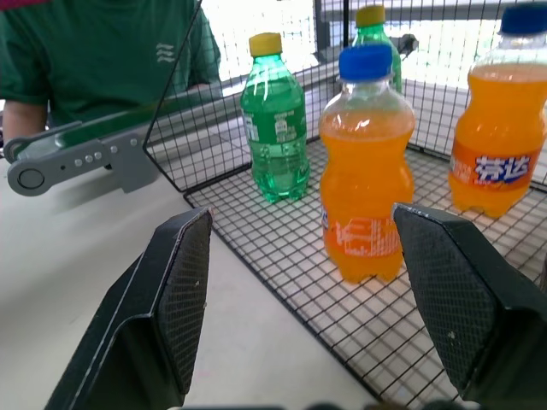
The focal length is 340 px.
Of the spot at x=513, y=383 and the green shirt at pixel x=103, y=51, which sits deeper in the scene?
the green shirt at pixel x=103, y=51

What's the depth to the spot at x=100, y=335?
6 centimeters

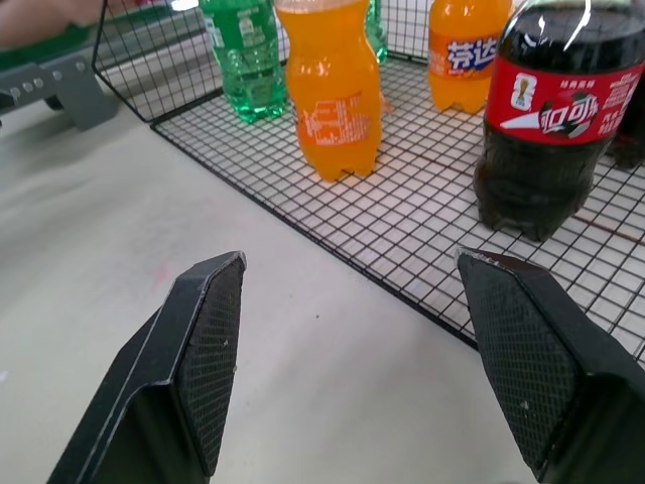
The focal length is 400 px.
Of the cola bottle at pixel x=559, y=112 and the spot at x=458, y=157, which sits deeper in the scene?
the spot at x=458, y=157

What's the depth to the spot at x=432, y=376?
18 centimeters

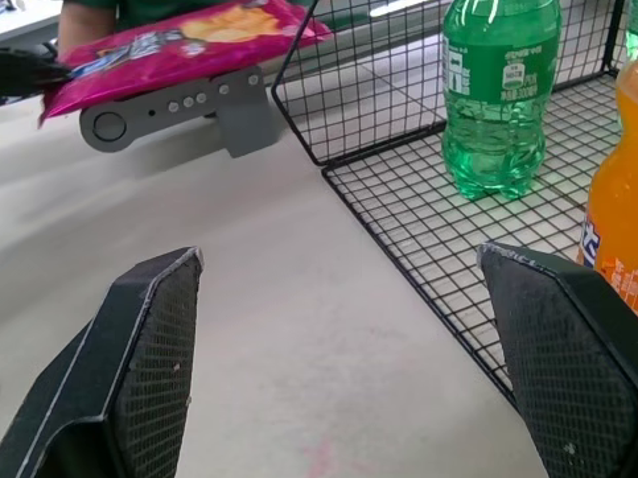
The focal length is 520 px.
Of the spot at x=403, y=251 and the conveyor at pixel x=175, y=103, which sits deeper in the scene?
the conveyor at pixel x=175, y=103

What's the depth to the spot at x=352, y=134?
43 centimeters

